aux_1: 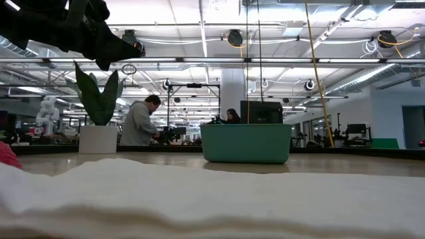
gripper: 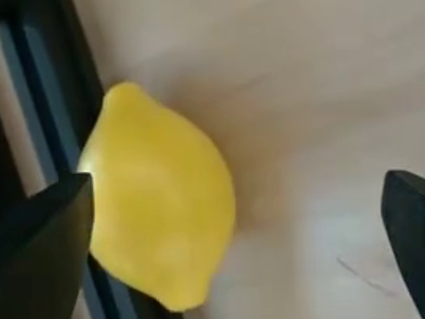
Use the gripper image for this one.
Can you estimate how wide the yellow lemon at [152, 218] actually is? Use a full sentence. In reality, the yellow lemon at [152, 218] is 4.5 cm wide.
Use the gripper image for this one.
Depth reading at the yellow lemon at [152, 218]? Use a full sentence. In camera coordinates, the yellow lemon at [152, 218] has a depth of 13.1 cm.
